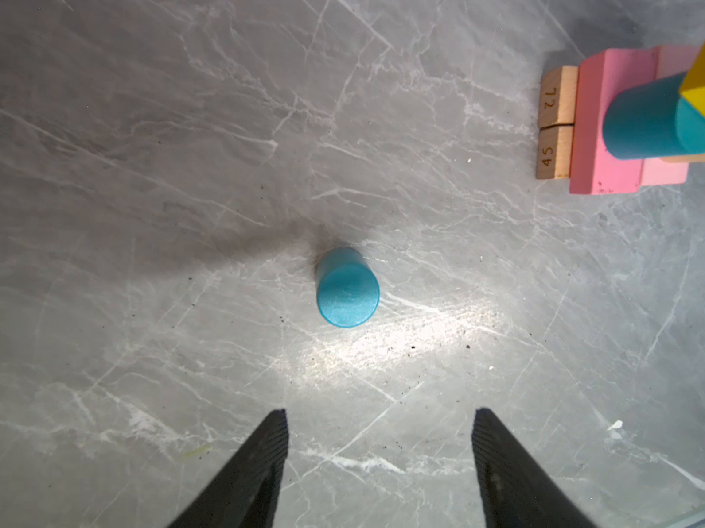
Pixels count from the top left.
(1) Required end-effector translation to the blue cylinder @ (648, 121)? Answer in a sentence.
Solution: Move 4.4 inches to the right, 3.1 inches up and 2.7 inches forward.
